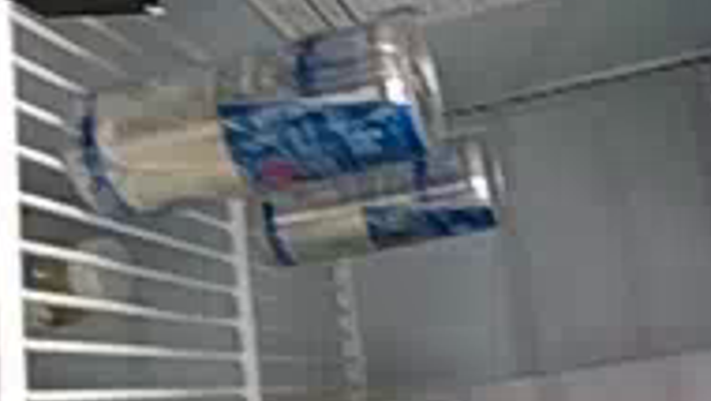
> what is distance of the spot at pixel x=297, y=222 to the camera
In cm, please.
44.4 cm.
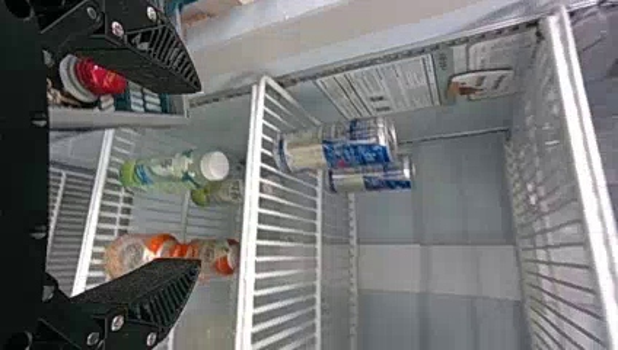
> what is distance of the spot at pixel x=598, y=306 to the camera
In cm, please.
20.0 cm.
